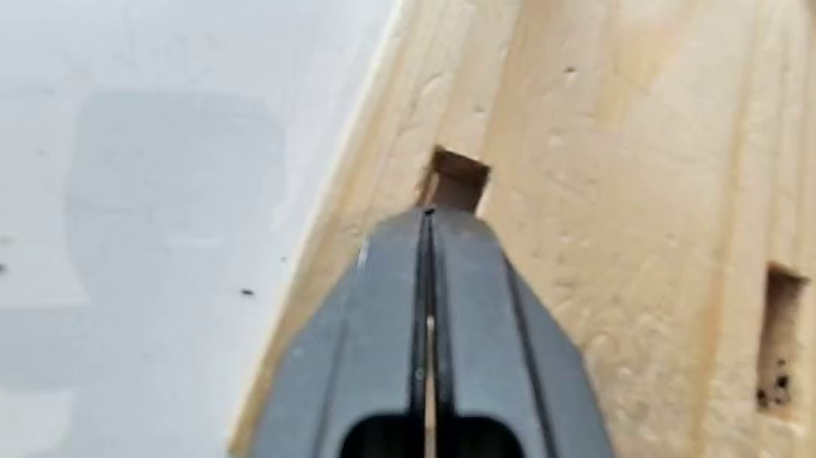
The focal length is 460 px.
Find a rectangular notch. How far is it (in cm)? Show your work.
Position in the image: (784, 286)
Edges: (773, 415), (787, 269)
Size in the image = sqrt((787 - 773)^2 + (415 - 269)^2) = 147 px
Actual size ≈ 3.5 cm
Distance = focal length * actual size / size in the image = 460 * 3.5 / 147 = 11.0 cm
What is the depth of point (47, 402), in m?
0.09
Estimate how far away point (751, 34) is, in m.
0.13
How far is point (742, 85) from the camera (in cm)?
12.4
